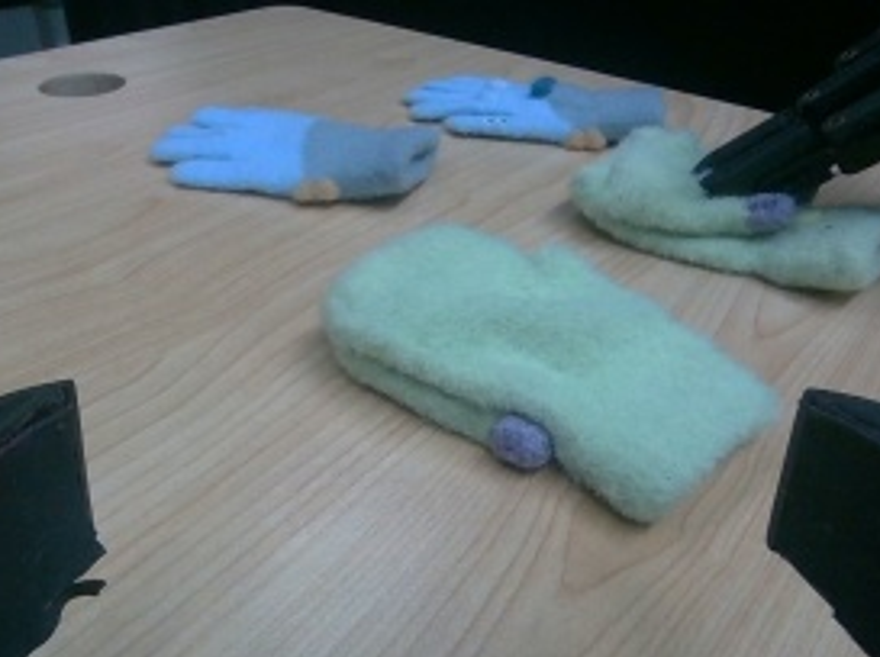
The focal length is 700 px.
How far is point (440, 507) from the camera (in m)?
0.167
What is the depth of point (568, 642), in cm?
14.0
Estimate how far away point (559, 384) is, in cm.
17.5
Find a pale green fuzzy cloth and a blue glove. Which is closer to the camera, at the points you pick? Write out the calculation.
Pale green fuzzy cloth: pixel (485, 330), depth ≈ 18.3 cm
Blue glove: pixel (311, 159), depth ≈ 30.1 cm
Depths: 18.3 < 30.1
Closer: pale green fuzzy cloth
